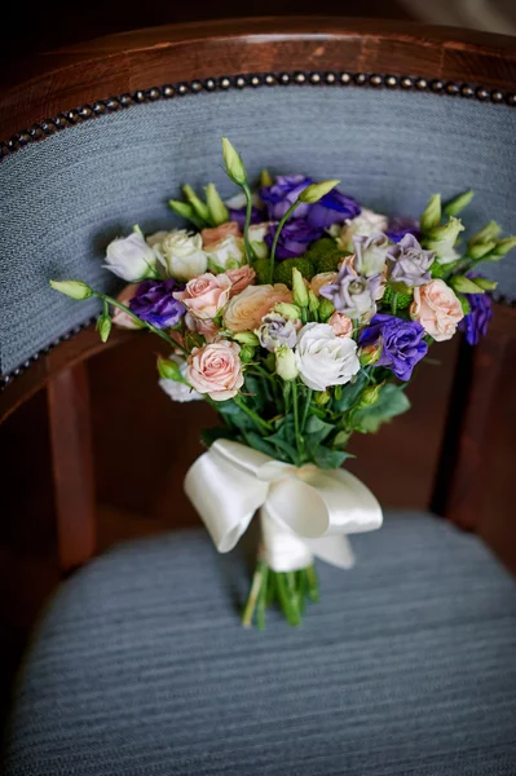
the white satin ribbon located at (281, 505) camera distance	1.11 metres.
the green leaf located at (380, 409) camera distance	1.10 metres.
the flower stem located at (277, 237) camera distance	0.98 metres.
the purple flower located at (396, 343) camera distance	0.96 metres.
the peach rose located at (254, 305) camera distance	0.96 metres.
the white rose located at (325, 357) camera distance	0.92 metres.
